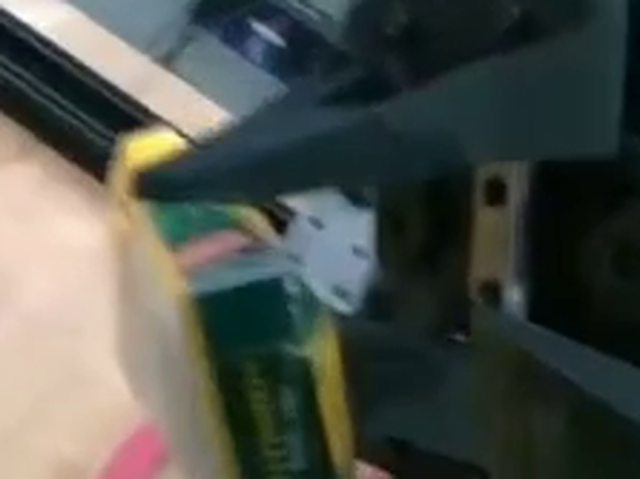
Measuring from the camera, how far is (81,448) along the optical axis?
357mm

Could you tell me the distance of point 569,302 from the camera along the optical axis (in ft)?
0.601

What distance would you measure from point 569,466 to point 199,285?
0.040 metres

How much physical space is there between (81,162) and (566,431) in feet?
1.455

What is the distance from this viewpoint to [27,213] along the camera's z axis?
1.468 feet

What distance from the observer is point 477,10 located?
0.558ft

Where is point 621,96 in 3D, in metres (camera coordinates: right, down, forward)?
(0.047, -0.023, 0.159)

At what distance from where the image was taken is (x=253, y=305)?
0.100 meters

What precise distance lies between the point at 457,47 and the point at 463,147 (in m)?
0.025

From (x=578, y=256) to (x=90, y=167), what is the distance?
0.368 metres

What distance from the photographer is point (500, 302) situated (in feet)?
0.613

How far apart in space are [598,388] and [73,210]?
411mm

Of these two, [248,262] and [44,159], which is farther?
[44,159]

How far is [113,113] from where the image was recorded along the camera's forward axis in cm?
54.1

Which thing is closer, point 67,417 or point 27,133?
point 67,417

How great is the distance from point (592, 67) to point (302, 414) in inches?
3.36

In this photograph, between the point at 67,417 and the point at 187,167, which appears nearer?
the point at 187,167

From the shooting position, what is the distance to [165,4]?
3165 millimetres

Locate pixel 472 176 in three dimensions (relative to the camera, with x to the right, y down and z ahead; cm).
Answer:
(2.9, -1.3, 19.4)

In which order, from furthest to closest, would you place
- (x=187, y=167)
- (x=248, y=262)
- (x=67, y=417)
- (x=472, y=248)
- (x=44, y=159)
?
(x=44, y=159) > (x=67, y=417) > (x=472, y=248) > (x=187, y=167) > (x=248, y=262)

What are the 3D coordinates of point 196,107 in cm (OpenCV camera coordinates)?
(-8.7, -9.2, 64.3)

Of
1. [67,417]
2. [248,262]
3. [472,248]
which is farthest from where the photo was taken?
[67,417]

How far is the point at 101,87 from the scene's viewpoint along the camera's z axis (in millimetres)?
553
